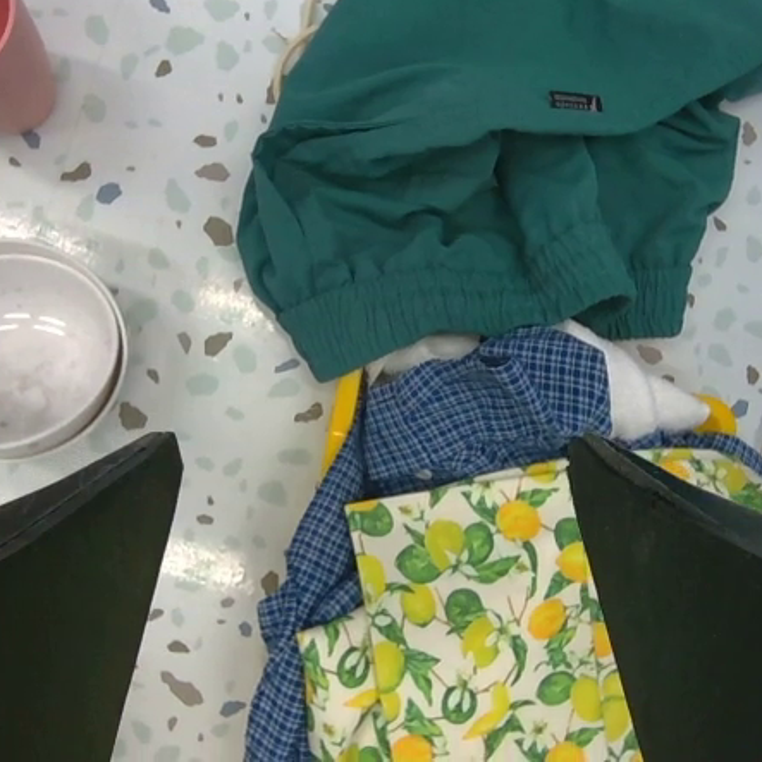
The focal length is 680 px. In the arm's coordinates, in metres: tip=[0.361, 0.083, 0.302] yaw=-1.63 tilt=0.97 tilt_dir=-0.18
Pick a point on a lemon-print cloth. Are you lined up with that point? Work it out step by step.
Lemon-print cloth: pixel (472, 654)
Where the gripper would land if lowered straight down: (302, 423)
Error right in the picture ~ 0.082 m
Error up in the picture ~ -0.117 m
Picture right, in the arm's axes = (cos(yaw), sin(yaw)) = (cos(-1.63), sin(-1.63)) = (-0.059, -0.998)
Picture up, in the arm's axes = (-sin(yaw), cos(yaw)) = (0.998, -0.059)
Move = error right * picture right + error up * picture up = 0.082 * (-0.059, -0.998) + (-0.117) * (0.998, -0.059) = (-0.122, -0.075) m
Target = tip + move = (0.361, 0.083) + (-0.122, -0.075) = (0.239, 0.008) m
Length of the move = sqrt((-0.122)**2 + (-0.075)**2) = 0.143 m
Lined up (within 0.02 m)? 0.143 >= 0.02, so no
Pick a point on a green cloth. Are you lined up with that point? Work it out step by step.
Green cloth: pixel (434, 193)
Where the gripper would land if lowered straight down: (302, 423)
Error right in the picture ~ 0.071 m
Error up in the picture ~ 0.132 m
Picture right, in the arm's axes = (cos(yaw), sin(yaw)) = (cos(-1.63), sin(-1.63)) = (-0.059, -0.998)
Picture up, in the arm's axes = (-sin(yaw), cos(yaw)) = (0.998, -0.059)
Move = error right * picture right + error up * picture up = 0.071 * (-0.059, -0.998) + 0.132 * (0.998, -0.059) = (0.128, -0.079) m
Target = tip + move = (0.361, 0.083) + (0.128, -0.079) = (0.489, 0.004) m
Length of the move = sqrt(0.128**2 + (-0.079)**2) = 0.150 m
Lined up (within 0.02 m)? 0.150 >= 0.02, so no
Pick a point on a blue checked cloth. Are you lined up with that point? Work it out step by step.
Blue checked cloth: pixel (503, 408)
Where the gripper would land if lowered straight down: (302, 423)
Error right in the picture ~ 0.098 m
Error up in the picture ~ 0.009 m
Picture right, in the arm's axes = (cos(yaw), sin(yaw)) = (cos(-1.63), sin(-1.63)) = (-0.059, -0.998)
Picture up, in the arm's axes = (-sin(yaw), cos(yaw)) = (0.998, -0.059)
Move = error right * picture right + error up * picture up = 0.098 * (-0.059, -0.998) + 0.009 * (0.998, -0.059) = (0.003, -0.098) m
Target = tip + move = (0.361, 0.083) + (0.003, -0.098) = (0.364, -0.015) m
Length of the move = sqrt(0.003**2 + (-0.098)**2) = 0.098 m
Lined up (within 0.02 m)? 0.098 >= 0.02, so no
